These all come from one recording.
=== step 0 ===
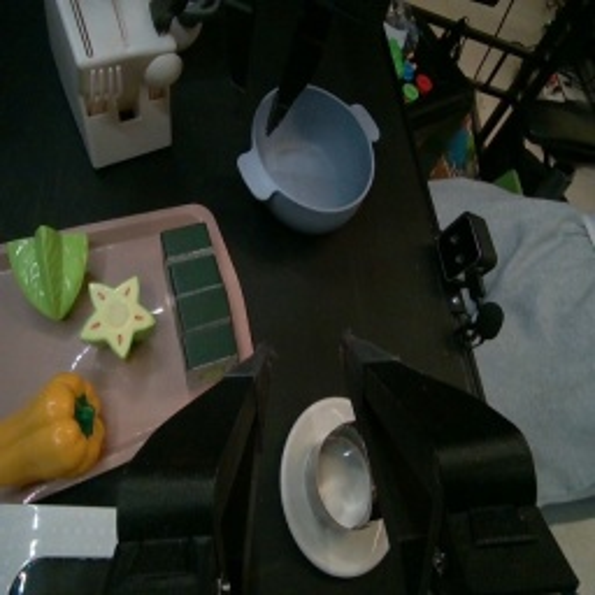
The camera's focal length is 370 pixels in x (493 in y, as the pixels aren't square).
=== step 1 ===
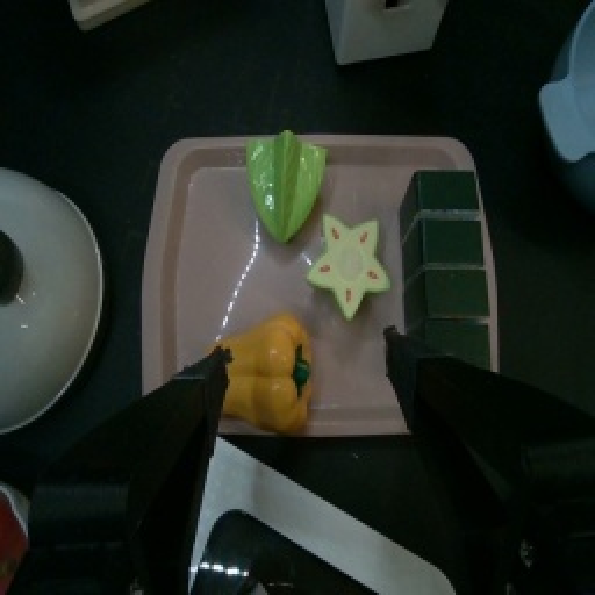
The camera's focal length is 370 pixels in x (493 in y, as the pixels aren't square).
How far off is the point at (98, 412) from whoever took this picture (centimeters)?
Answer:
22.7
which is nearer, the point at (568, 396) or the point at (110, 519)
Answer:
point at (110, 519)
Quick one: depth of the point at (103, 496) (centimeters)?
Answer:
7.0
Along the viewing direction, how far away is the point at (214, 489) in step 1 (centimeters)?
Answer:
21.2
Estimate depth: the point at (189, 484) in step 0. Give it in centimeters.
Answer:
7.0
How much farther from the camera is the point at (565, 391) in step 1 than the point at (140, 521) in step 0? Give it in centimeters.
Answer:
16.6
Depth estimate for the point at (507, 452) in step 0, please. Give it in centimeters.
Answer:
7.2
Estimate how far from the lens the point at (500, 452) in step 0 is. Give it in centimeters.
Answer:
7.2
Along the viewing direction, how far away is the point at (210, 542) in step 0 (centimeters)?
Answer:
6.9
